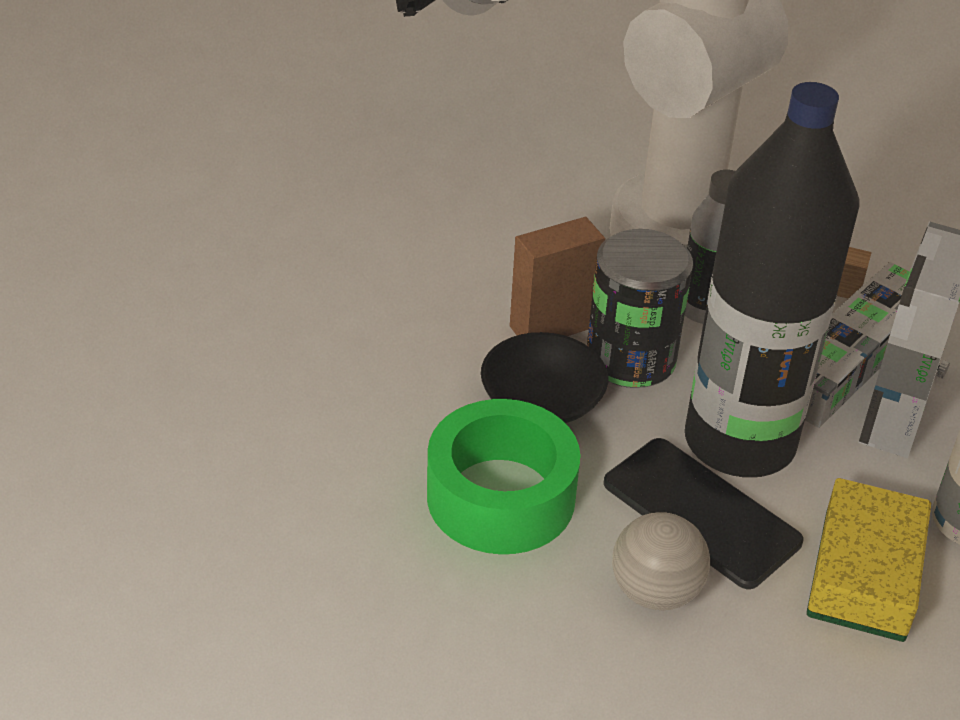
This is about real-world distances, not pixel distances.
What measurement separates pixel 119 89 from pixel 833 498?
830 mm

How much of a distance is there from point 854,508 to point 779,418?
0.084 metres

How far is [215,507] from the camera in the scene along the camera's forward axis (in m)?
1.097

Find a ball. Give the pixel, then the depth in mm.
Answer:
(661,561), 998 mm

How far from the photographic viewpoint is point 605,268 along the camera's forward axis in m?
1.145

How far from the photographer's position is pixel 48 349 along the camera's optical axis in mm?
1215

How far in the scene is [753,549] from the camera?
3.525 ft

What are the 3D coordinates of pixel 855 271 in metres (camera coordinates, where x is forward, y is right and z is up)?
(1.277, 0.319, 0.075)

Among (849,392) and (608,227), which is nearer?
(849,392)

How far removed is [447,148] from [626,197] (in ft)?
0.664

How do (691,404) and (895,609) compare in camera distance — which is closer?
(895,609)

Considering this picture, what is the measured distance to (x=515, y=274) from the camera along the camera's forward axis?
1.212m

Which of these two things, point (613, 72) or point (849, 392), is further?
point (613, 72)

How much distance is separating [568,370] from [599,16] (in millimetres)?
580

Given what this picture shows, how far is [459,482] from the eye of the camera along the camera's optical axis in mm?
1058

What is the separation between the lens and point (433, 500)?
108.2cm

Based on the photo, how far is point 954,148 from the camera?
4.834ft

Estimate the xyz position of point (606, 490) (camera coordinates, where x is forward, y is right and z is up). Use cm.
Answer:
(112.3, 9.4, -9.7)

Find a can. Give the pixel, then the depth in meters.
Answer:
(639,305), 1.142 meters
